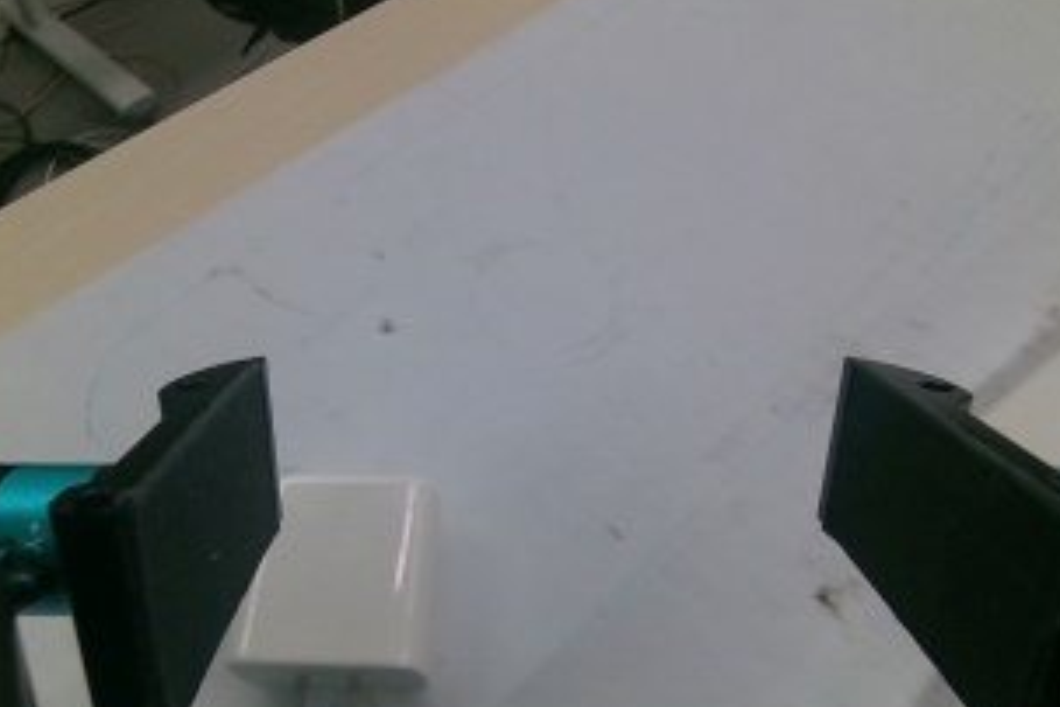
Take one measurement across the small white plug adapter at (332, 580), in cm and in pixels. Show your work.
Physical size ≈ 4.9 cm
Edges: (326, 676), (339, 477)
Size in pixels = sqrt((339 - 326)^2 + (676 - 477)^2) = 199 px
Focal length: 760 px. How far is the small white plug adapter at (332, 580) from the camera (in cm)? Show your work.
Depth = focal length * physical size / size in pixels = 760 * 4.9 / 199 = 18.7 cm
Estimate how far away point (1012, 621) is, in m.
0.072
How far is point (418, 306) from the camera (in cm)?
26.1
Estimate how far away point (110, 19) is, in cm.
152.9
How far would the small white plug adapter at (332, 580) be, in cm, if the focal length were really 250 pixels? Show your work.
Depth = focal length * physical size / size in pixels = 250 * 4.9 / 199 = 6.2 cm
